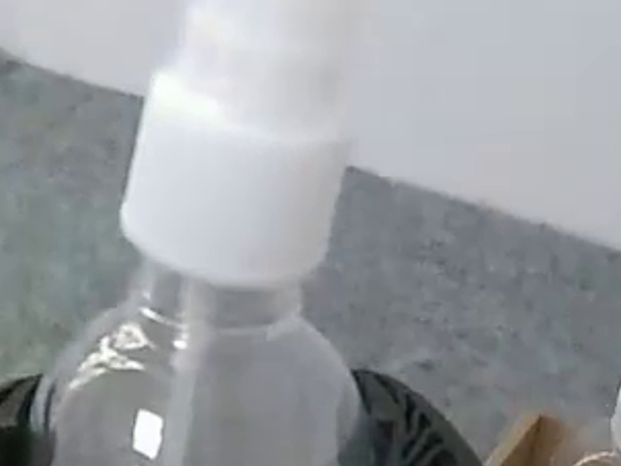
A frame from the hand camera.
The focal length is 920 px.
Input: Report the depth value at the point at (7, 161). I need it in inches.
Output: approximately 22.8 in
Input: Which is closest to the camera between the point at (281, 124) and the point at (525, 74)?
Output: the point at (281, 124)
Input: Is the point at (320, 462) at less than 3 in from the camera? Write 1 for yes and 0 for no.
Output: 0
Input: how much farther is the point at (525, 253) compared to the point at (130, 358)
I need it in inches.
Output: approximately 18.1 in
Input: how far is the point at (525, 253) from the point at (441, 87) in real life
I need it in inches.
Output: approximately 4.4 in
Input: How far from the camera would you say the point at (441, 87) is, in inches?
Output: approximately 22.6 in
